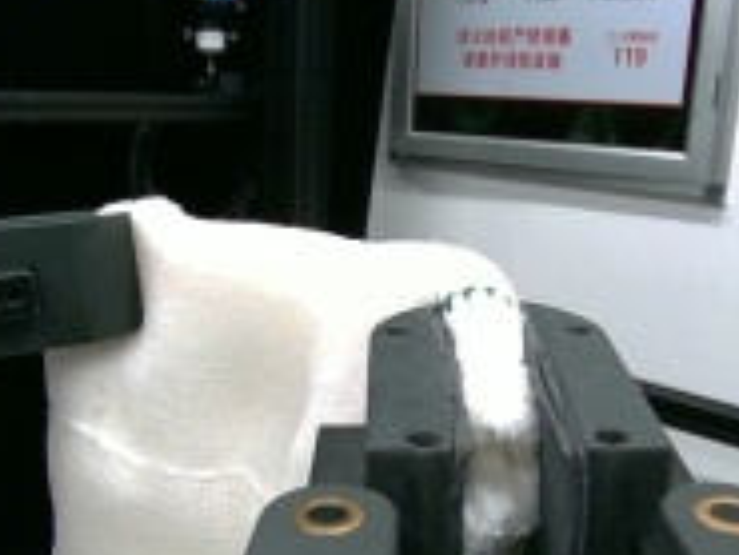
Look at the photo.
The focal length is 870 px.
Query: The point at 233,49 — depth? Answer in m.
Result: 1.402 metres
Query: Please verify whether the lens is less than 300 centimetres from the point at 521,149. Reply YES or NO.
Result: YES
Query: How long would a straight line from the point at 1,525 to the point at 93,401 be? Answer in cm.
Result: 152.5 centimetres
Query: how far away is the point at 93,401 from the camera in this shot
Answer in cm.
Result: 17.5 centimetres
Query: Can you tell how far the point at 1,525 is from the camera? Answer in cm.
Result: 152.2 centimetres
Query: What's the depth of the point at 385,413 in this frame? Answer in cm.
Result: 8.3 centimetres
